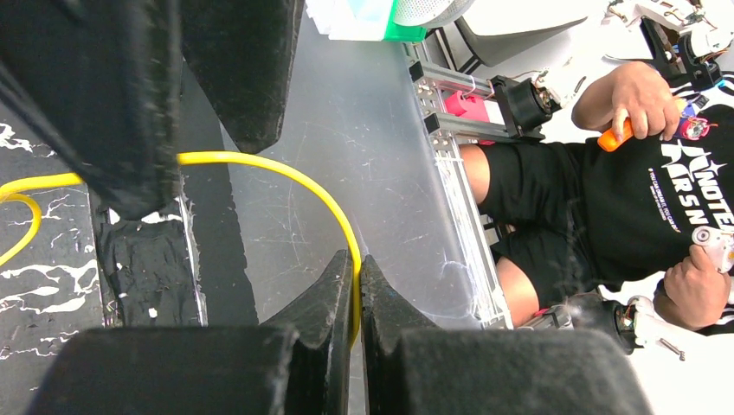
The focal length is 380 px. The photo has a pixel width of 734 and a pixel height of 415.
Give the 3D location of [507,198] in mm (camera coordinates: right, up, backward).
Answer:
(338, 29, -856)

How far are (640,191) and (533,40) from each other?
1177 millimetres

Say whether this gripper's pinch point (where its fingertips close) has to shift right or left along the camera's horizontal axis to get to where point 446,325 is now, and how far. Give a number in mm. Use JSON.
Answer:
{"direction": "right", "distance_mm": 134}

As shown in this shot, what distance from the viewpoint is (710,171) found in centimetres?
73.2

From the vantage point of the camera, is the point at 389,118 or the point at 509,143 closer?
the point at 389,118

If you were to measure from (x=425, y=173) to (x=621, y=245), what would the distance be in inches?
21.17

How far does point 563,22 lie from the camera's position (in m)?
1.568

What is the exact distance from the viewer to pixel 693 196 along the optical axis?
2.450 ft

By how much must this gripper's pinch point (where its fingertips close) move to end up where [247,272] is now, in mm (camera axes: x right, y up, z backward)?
(-117, -48, -247)

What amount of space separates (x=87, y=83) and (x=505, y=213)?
0.902 meters

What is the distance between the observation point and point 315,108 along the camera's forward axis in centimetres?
52.6

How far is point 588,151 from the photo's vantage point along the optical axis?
936 mm

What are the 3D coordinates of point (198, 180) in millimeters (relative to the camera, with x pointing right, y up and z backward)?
(-170, 32, -392)

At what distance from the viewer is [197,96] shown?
41.8 centimetres

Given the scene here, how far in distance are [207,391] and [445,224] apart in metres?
0.628

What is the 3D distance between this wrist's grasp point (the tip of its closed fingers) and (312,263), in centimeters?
30.9

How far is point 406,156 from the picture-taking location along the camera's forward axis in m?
0.625

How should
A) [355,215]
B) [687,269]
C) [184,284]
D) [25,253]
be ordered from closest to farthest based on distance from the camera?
[25,253] → [184,284] → [355,215] → [687,269]

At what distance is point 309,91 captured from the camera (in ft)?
1.733

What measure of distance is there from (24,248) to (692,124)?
106.6cm

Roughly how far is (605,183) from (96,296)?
0.986 meters

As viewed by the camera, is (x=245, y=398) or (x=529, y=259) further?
(x=529, y=259)

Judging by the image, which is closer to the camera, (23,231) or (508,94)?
(23,231)

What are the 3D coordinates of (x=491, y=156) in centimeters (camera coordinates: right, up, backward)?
(29.1, 12.1, -83.0)

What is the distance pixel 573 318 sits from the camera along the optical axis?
716 millimetres

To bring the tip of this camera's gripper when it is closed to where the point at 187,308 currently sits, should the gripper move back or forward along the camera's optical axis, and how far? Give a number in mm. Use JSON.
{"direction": "forward", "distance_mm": 201}

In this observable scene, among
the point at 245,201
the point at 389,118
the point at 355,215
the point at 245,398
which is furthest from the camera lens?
the point at 389,118
